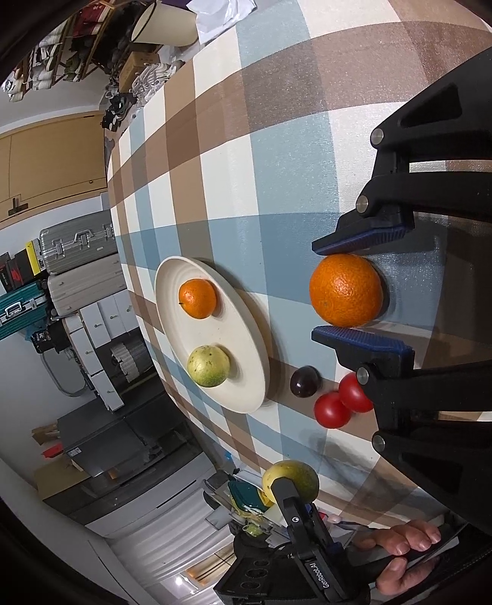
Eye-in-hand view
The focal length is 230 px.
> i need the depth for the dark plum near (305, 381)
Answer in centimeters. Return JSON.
{"answer_cm": 17.8}
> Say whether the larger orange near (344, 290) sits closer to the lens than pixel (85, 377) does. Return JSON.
{"answer": true}
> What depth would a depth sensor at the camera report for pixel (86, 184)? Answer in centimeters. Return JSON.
{"answer_cm": 154.3}
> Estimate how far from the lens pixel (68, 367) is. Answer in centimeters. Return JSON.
{"answer_cm": 158.0}
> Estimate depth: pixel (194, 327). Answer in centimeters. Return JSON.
{"answer_cm": 30.0}
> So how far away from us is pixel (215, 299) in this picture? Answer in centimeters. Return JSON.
{"answer_cm": 23.1}
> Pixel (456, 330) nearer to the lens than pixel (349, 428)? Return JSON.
{"answer": true}
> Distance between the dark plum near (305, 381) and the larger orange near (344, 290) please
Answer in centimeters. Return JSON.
{"answer_cm": 10.2}
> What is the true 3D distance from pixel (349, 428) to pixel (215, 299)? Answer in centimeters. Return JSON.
{"answer_cm": 18.7}
